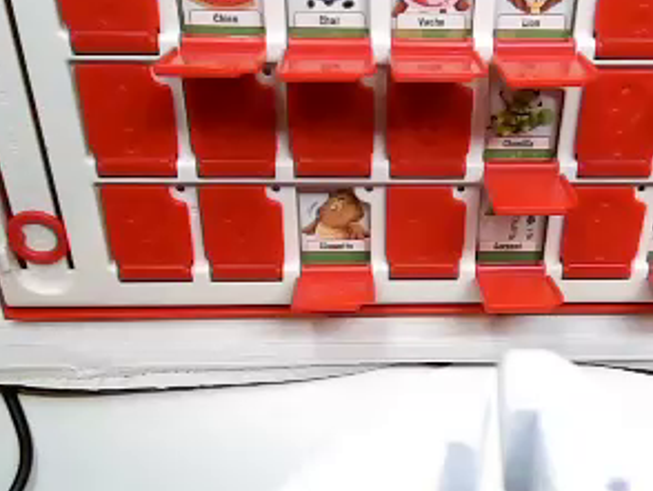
Camera-to-surface at (220, 229) range?

0.273 m

camera to the surface at (518, 47) distance pls

0.239 m

need distance the surface at (420, 27) to the surface at (192, 43)

0.070 m

How far is the surface at (420, 27) from where the picture was taken?

0.245 m

How much distance lies between the surface at (649, 114) and the surface at (474, 307), point to point?

0.092 m

Is the surface at (474, 307) located more distant from the camera compared to the surface at (192, 43)? Write 1 for yes and 0 for no.

1

Give me the depth of the surface at (172, 103).

0.254 m

